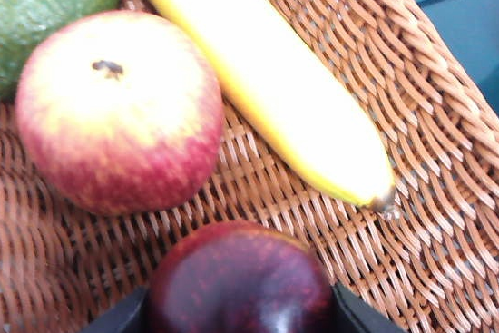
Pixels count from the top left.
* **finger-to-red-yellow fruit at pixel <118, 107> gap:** 69 millimetres
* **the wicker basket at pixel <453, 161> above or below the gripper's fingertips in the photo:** above
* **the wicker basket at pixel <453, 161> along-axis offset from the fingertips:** 43 millimetres
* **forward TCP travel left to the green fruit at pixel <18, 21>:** 63 millimetres
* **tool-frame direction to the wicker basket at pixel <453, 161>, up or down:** up
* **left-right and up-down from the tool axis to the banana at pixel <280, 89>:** right by 14 millimetres and up by 55 millimetres
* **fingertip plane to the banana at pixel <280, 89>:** 58 millimetres
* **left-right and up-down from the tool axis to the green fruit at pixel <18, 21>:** left by 84 millimetres and up by 79 millimetres
